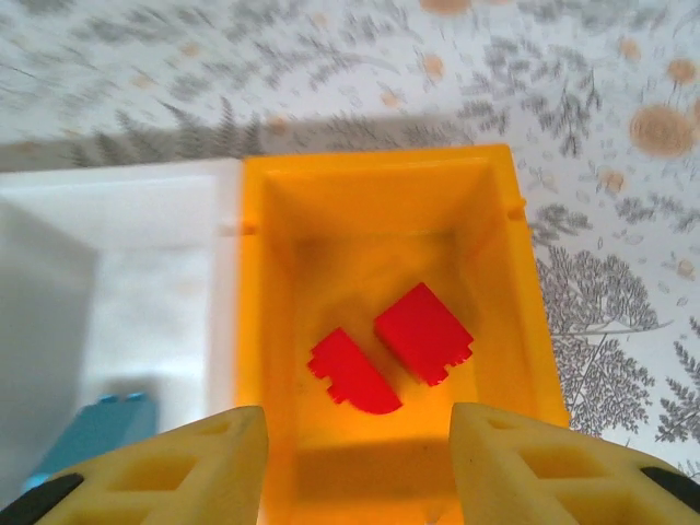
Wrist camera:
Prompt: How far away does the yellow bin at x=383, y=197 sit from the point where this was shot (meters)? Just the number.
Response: 0.207

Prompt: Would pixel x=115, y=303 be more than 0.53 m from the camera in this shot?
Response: no

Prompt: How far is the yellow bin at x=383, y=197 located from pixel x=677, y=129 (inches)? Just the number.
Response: 8.6

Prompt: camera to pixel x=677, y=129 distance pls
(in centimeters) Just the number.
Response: 27.8

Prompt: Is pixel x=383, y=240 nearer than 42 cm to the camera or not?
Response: yes

